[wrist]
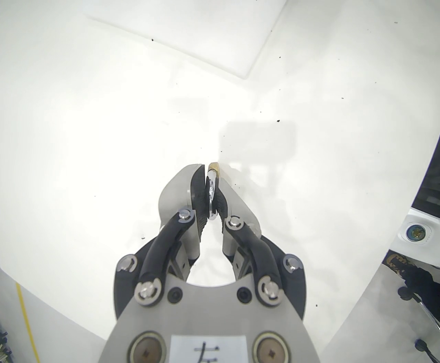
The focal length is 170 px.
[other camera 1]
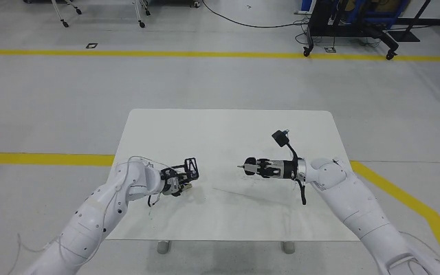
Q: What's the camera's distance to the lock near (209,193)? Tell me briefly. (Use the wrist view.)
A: Roughly 115 mm from the viewpoint.
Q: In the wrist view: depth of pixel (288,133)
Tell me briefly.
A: 154 mm.
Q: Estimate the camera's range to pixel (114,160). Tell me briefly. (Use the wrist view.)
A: I'd say 192 mm.
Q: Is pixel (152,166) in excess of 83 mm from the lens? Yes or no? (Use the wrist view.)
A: Yes.
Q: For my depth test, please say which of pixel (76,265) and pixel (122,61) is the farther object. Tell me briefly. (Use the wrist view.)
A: Pixel (76,265), by depth.
